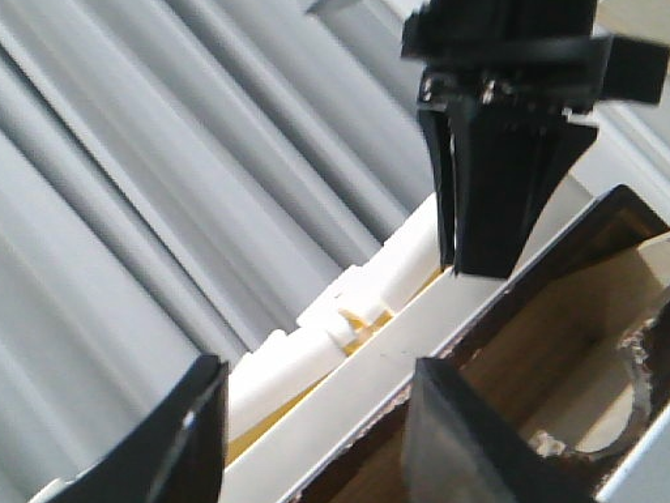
Depth reading at the spot at pixel (50, 69), in centimetres? Leave out the unit.
90.4
Judge whether the spot at pixel (358, 260) lies more than 200 centimeters away from the camera.
no
The spot at pixel (520, 446) vs the spot at pixel (86, 127): is the first one farther from the camera?
no
How far is the spot at pixel (601, 258) from where the picture was taken, in centimetres? Leave out the unit.
38.7
The spot at pixel (385, 322) is how far from the camera, in centimetres? Leave out the unit.
33.3
